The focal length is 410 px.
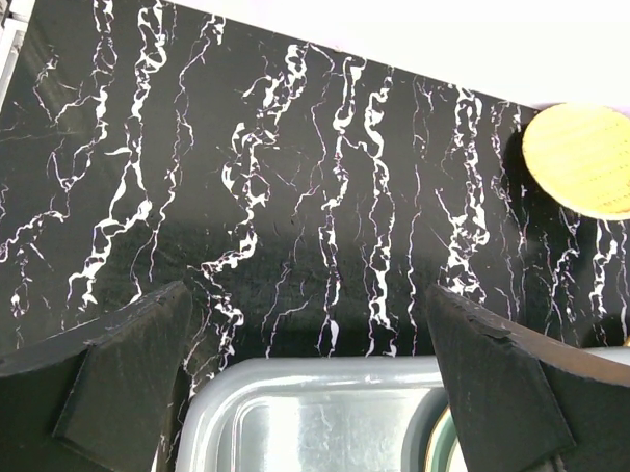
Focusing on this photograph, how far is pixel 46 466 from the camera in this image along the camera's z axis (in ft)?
0.228

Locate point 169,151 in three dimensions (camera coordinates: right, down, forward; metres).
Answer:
(-0.148, -0.087, 0.414)

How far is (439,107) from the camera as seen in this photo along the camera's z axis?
527mm

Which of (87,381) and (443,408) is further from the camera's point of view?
(443,408)

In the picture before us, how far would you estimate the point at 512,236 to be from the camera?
512 millimetres

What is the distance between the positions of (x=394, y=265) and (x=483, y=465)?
0.361m

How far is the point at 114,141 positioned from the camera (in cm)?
40.1

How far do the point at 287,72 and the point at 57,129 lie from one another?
9.79 inches

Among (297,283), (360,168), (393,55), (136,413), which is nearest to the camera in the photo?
(136,413)

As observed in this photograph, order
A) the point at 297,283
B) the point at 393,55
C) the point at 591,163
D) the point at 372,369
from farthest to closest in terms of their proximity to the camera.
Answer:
the point at 591,163, the point at 393,55, the point at 297,283, the point at 372,369

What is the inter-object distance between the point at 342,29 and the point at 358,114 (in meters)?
0.098

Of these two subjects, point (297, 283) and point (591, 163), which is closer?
point (297, 283)

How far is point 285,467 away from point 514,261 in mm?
358

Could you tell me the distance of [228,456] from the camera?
35.8 cm

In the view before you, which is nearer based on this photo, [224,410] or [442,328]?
[442,328]

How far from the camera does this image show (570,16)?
425mm

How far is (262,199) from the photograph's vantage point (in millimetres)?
431

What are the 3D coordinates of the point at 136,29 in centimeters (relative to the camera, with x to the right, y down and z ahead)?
(-19.2, -22.2, 43.4)

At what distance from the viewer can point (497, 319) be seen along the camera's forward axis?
108 mm

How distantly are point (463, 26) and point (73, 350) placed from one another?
49.9 centimetres

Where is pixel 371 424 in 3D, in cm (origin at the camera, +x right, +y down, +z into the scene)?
(5.7, 18.9, 40.2)

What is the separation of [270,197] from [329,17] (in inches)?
8.45

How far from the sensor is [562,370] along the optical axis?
2.82 inches
